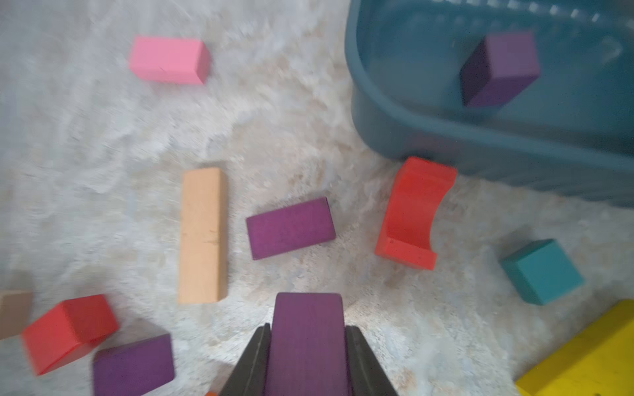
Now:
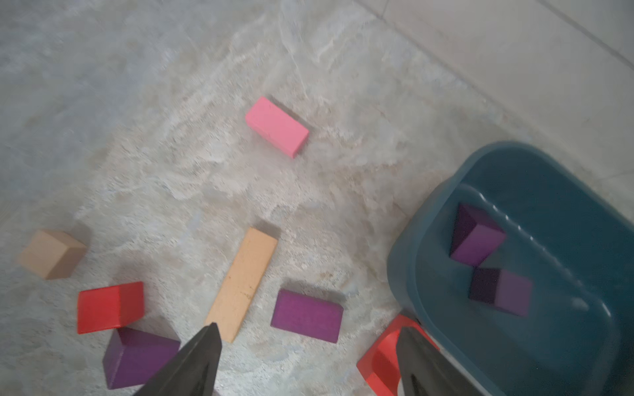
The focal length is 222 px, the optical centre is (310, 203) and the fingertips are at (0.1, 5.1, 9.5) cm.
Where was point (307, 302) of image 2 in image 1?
[283, 212]
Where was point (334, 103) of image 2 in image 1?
[221, 4]
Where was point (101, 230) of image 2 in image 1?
[40, 267]
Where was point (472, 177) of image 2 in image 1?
out of view
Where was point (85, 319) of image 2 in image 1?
[40, 357]
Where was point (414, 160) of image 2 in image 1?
[335, 9]
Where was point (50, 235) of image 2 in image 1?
out of view
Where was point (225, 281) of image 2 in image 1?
[183, 241]
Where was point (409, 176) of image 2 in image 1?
[338, 28]
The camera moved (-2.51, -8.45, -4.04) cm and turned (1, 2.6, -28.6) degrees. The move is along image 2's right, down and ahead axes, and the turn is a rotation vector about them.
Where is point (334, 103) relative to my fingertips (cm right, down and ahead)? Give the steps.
Same point in image 1: (221, 4)
Lens distortion: small
With the camera's turn undone = (221, 4) rotated by (-1, -2.6, 28.6) degrees = (316, -11)
Shift in y = -11 - 103 = -114 px
Pixels from centre = -11 - 203 = -214 px
Depth = (focal length * move down - pixels from centre * move ahead) / shift = (222 * (-8.45) - (-214) * (-4.04)) / (-114) = (-1875.9 - 864.56) / (-114) = -2740.46 / (-114) = 24.0 cm
Right of the camera ≈ 2.6 cm
Down from the camera ≈ -10.1 cm
From the fingertips = (right, down, depth) - fingertips = (2.6, -10.1, 24.0) - (0.1, 5.1, 9.5) = (2.5, -15.2, 14.5) cm
Would closing now pinch that exact spot? no
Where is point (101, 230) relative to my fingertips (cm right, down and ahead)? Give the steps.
Same point in image 1: (40, 267)
Lens distortion: small
With the camera's turn undone = (40, 267) rotated by (-1, -2.6, 28.6) degrees = (15, 127)
Shift in y = 127 - 230 = -103 px
Pixels from centre = 127 - 203 = -76 px
Depth = (focal length * move down - pixels from centre * move ahead) / shift = (222 * (-8.45) - (-76) * (-4.04)) / (-103) = (-1875.9 - 307.04) / (-103) = -2182.94 / (-103) = 21.2 cm
Right of the camera ≈ -20.0 cm
Down from the camera ≈ 2.4 cm
From the fingertips = (right, down, depth) - fingertips = (-20.0, 2.4, 21.2) - (0.1, 5.1, 9.5) = (-20.1, -2.7, 11.7) cm
Would closing now pinch that exact spot? no
